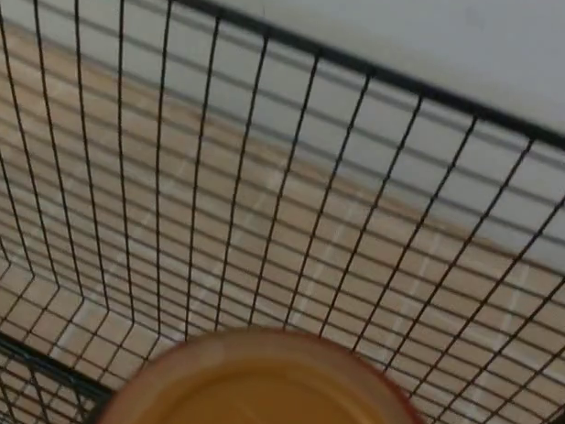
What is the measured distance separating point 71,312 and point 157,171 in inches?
4.11

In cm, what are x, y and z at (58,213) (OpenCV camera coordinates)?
(-12.9, 0.1, 47.1)

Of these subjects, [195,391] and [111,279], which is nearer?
[195,391]

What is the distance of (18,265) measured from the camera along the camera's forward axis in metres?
0.45

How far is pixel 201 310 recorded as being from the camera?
1.448 ft

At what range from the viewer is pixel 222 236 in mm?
474

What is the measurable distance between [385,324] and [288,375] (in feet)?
1.24

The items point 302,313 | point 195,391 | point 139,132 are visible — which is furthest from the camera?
point 139,132

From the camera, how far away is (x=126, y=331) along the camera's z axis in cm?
42.8

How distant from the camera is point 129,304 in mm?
436

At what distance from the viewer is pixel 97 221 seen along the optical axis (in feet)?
1.54

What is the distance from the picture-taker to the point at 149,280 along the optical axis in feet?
1.48

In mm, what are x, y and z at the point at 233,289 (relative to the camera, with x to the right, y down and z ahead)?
(-27, 43, 453)

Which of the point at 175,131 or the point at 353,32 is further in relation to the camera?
the point at 175,131

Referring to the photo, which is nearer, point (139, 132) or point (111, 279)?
point (111, 279)

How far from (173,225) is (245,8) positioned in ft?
0.42

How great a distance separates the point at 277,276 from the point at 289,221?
0.133 ft

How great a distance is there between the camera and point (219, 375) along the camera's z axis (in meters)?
0.08

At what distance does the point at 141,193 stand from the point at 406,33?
17.9cm

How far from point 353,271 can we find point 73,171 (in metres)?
0.18

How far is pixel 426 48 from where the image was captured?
409mm

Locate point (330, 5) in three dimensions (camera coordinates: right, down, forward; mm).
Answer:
(23, -101, 416)

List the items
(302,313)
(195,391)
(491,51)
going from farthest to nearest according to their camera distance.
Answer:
(302,313), (491,51), (195,391)
